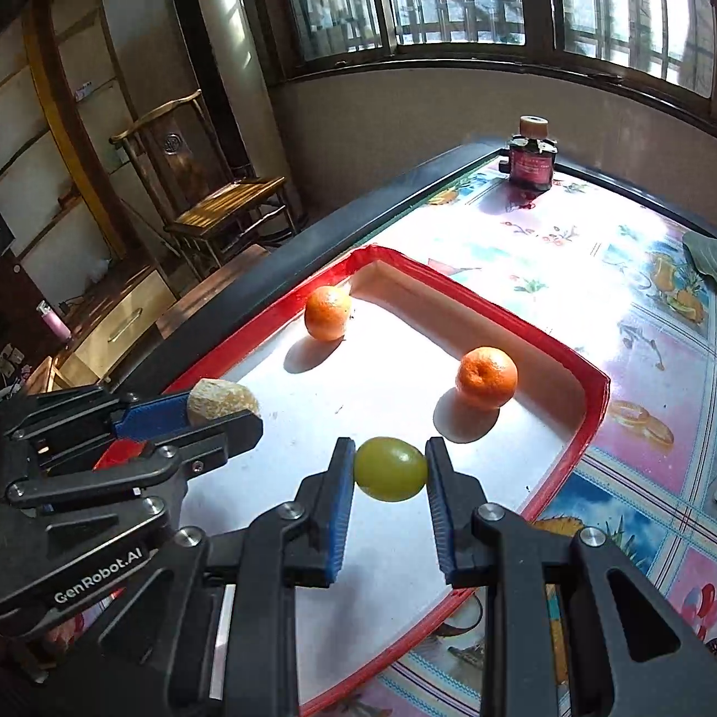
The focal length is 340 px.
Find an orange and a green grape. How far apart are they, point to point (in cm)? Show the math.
Orange: at (488, 372), depth ≈ 17.2 cm
Green grape: at (390, 469), depth ≈ 10.8 cm
Difference in the image plane ≈ 6.0 cm
Depth difference = 17.2 − 10.8 = 6.4 cm
Straight-line distance = √(difference in the image plane² + depth difference²) = √(6.0² + 6.4²) = 8.8 cm
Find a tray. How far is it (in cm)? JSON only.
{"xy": [384, 381], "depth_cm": 21.2}
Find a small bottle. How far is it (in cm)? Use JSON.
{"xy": [530, 150], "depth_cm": 30.9}
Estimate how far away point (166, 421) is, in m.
0.13
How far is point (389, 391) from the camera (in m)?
0.21
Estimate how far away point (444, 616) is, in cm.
10.9
